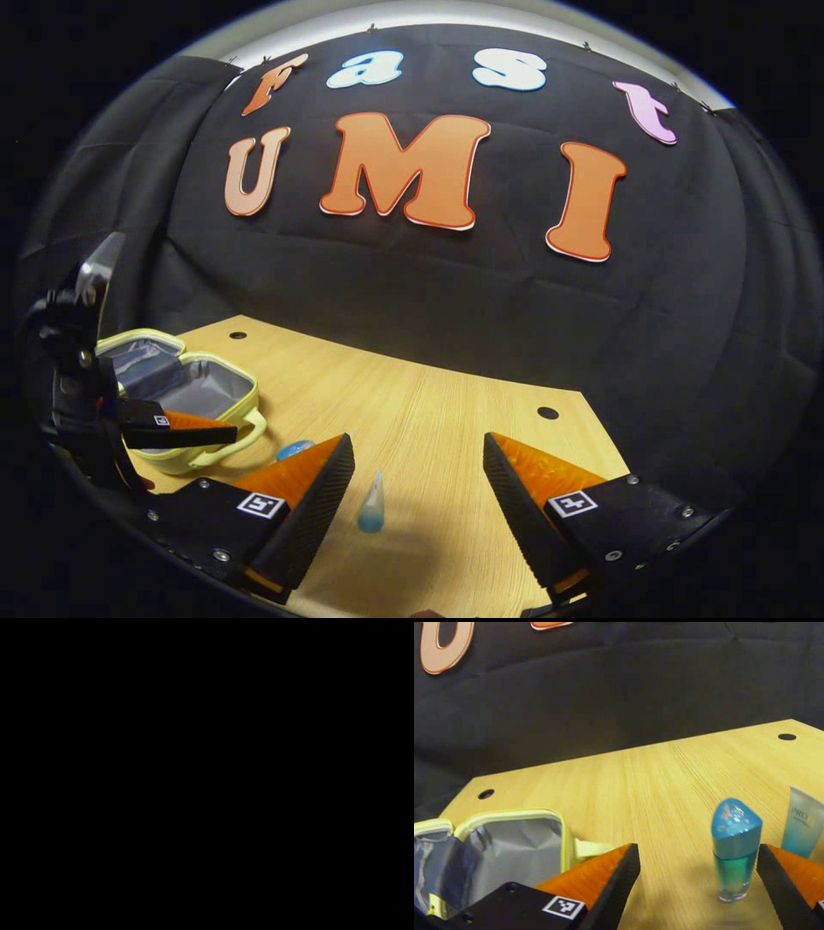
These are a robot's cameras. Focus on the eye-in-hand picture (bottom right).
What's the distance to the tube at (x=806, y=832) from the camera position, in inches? 6.1 in
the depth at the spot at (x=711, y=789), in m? 0.436 m
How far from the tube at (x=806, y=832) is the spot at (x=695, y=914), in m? 0.164 m
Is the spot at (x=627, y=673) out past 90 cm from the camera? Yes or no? no
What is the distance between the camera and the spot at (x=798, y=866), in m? 0.093 m
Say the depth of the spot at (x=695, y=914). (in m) 0.222 m
